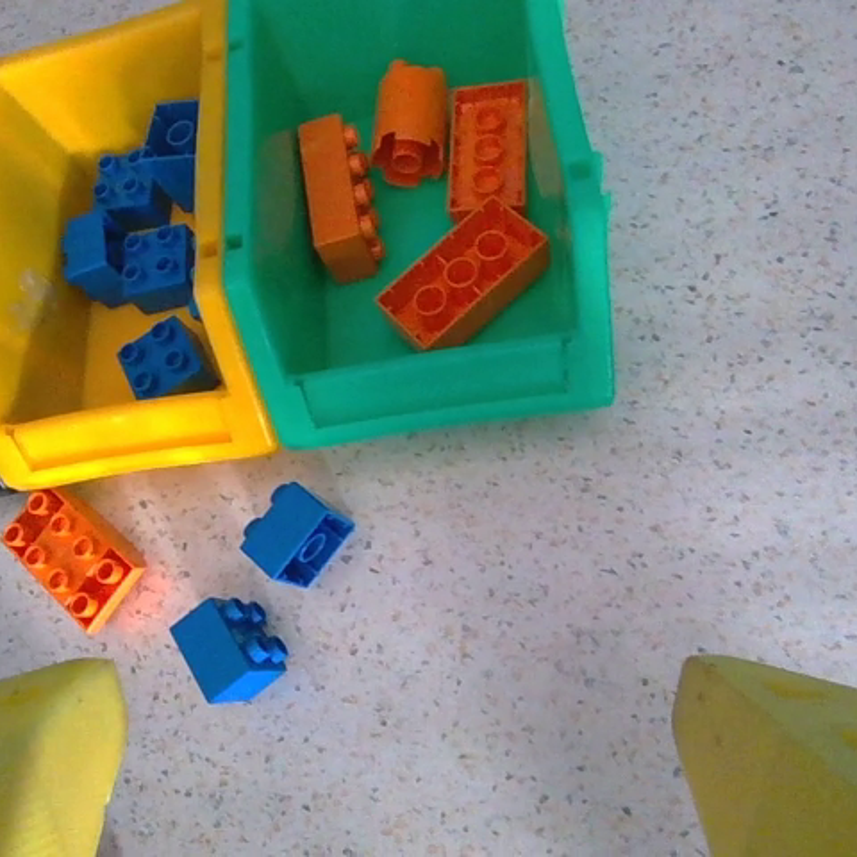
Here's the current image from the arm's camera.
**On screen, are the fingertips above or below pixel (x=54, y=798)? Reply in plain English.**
In the 2D image, the fingertips are above pixel (x=54, y=798).

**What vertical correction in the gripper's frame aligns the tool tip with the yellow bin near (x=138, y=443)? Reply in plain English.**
For the arm to point straight at the yellow bin near (x=138, y=443), its up/down shift in gripper coordinates is 1.9 inches down.

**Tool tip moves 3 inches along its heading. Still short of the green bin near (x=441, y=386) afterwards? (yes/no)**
yes

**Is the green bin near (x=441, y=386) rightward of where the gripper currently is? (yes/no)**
yes

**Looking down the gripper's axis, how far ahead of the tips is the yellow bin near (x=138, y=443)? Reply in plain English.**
The fingertips would draw level with the yellow bin near (x=138, y=443) after a forward move of 6.6 inches.

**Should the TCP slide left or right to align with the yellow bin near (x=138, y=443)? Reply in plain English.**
Aligning the TCP with the yellow bin near (x=138, y=443) requires a shift to the left.

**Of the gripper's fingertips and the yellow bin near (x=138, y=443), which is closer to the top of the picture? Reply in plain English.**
The yellow bin near (x=138, y=443) is closer to the top edge than the gripper's fingertips.

